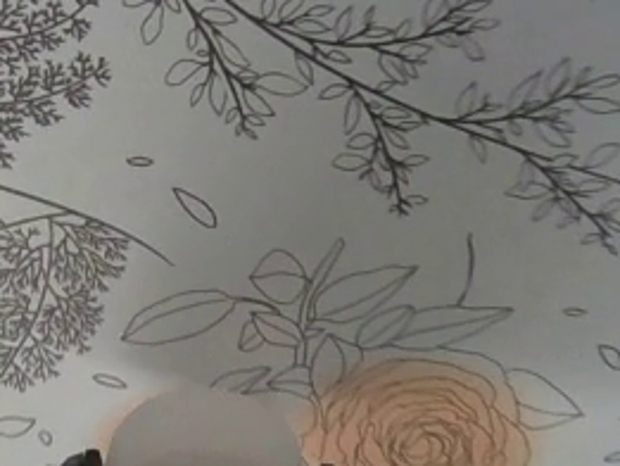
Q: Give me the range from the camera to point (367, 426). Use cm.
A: 16 centimeters.
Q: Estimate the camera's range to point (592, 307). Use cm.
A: 15 centimeters.
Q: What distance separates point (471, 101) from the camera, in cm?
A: 14 centimeters.
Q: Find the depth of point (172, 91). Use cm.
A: 14 centimeters.
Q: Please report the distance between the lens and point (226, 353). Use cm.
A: 16 centimeters.
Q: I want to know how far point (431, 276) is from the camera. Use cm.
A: 15 centimeters.
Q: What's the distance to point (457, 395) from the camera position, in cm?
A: 16 centimeters.
